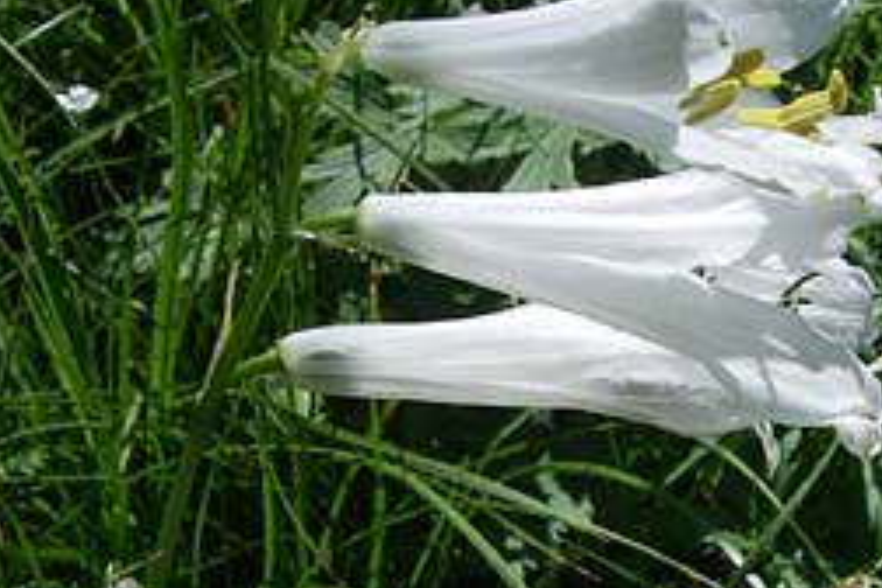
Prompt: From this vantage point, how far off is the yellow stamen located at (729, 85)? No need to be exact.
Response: About 32cm from the camera.

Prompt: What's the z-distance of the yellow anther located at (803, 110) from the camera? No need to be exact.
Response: It's roughly 33cm from the lens.

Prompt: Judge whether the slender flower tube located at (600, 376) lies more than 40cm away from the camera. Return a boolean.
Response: False

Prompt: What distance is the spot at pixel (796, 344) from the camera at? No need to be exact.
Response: Its depth is about 32cm.

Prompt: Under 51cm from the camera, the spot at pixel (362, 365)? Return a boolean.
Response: True

